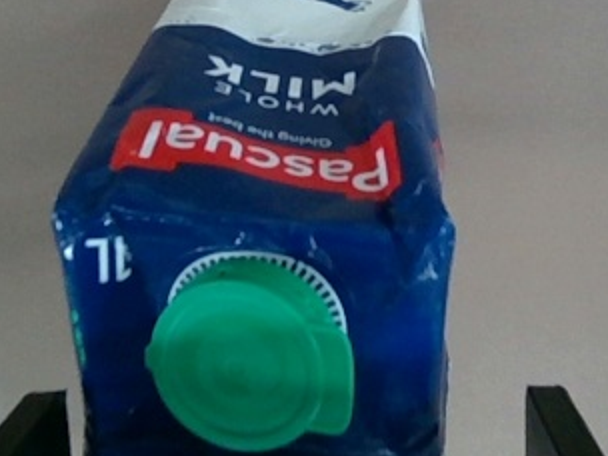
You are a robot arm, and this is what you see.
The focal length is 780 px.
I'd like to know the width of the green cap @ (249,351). Probably around 3.4 centimetres.
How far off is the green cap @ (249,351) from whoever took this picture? Roughly 12.5 centimetres.
